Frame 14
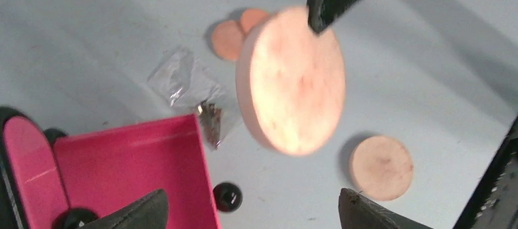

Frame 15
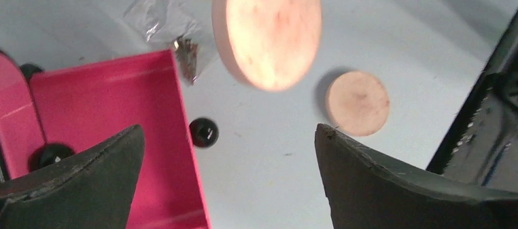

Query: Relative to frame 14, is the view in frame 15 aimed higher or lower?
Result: Lower
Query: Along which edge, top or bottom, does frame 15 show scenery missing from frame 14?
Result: Bottom
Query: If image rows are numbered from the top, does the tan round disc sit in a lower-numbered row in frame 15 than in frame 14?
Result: Yes
